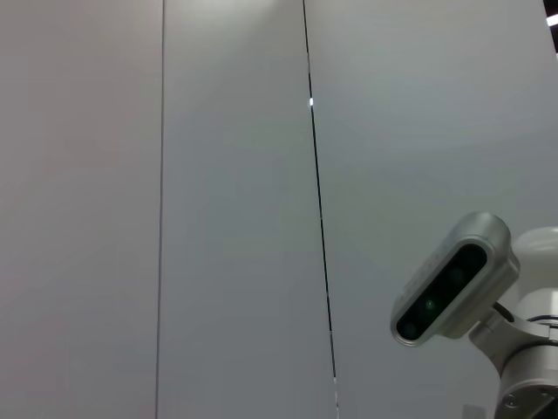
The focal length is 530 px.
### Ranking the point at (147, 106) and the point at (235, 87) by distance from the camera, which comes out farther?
the point at (235, 87)

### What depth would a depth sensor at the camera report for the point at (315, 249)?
875 millimetres

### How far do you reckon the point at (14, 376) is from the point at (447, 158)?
679 millimetres

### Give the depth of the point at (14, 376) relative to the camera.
392 millimetres

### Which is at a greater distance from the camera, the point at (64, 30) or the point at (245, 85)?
the point at (245, 85)

